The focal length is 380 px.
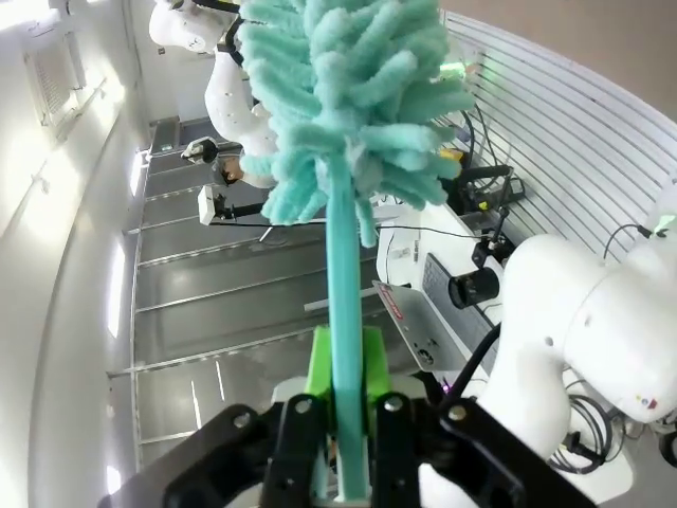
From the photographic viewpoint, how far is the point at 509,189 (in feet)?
2.782

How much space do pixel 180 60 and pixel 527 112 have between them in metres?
6.562

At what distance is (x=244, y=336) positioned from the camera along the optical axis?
10.014ft

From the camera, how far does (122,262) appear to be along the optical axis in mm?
3521

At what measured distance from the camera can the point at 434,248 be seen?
1.118 m

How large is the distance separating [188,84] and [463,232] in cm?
656.7

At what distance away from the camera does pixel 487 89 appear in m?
0.865

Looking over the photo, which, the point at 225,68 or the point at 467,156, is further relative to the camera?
the point at 467,156

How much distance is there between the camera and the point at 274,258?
3722mm

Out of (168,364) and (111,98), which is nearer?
(168,364)

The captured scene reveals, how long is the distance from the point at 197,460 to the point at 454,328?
3.525 feet

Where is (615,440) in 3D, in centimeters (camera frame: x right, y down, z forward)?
(53.8, 34.7, 54.6)

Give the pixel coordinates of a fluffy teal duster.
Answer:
(349,106)

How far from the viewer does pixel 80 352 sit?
221.2 centimetres

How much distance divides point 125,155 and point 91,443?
369.4 centimetres

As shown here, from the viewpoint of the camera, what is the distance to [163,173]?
4.877 metres

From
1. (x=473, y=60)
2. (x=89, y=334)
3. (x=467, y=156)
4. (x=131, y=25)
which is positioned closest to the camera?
(x=473, y=60)

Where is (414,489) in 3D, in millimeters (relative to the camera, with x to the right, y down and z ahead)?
(16, 49, 71)
